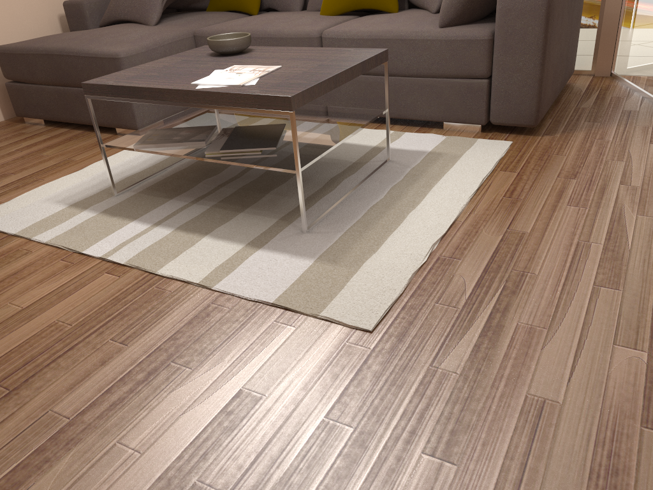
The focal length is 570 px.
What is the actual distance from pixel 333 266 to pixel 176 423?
2.68 feet

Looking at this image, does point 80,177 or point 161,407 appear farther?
point 80,177

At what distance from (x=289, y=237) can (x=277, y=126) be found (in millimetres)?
636

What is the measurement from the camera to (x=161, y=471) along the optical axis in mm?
1310

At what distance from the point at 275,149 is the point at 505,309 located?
1.17m

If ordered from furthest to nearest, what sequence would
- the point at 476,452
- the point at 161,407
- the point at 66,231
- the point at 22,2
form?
the point at 22,2, the point at 66,231, the point at 161,407, the point at 476,452

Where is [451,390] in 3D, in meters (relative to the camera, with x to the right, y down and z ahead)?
(0.32, 0.38, 1.46)

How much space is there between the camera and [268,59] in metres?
2.64

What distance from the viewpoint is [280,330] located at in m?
1.74

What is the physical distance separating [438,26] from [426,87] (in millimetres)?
324

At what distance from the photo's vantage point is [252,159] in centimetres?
231

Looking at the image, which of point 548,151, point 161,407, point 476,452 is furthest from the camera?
point 548,151

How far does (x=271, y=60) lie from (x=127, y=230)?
1012 mm

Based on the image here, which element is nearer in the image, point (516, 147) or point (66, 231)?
point (66, 231)

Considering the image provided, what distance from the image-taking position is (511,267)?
1.95m

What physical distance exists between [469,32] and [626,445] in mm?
2302

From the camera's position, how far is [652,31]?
3.42m

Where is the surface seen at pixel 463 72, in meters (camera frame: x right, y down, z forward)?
(0.74, -0.93, 3.06)

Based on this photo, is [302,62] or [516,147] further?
[516,147]

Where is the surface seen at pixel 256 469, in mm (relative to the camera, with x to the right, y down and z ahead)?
(-160, 513, 1294)

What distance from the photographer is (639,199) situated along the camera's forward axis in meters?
2.32

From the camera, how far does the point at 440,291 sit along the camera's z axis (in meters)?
1.86

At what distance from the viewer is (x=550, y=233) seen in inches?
83.9
